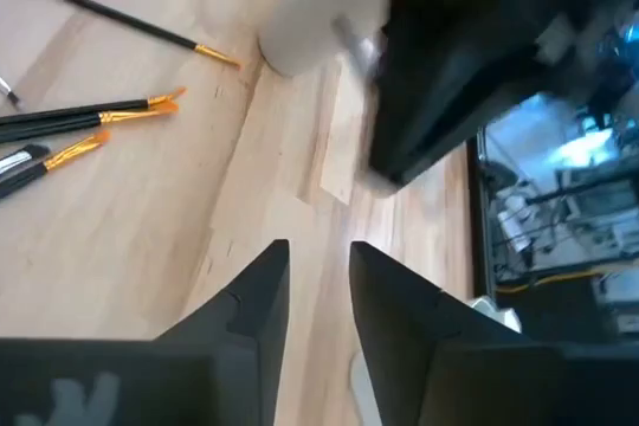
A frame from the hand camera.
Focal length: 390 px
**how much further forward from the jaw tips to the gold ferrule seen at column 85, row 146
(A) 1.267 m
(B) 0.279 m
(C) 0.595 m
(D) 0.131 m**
(D)

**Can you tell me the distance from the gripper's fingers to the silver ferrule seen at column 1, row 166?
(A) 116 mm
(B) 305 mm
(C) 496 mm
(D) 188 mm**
(D)

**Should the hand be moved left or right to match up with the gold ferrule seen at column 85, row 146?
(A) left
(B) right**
(A)

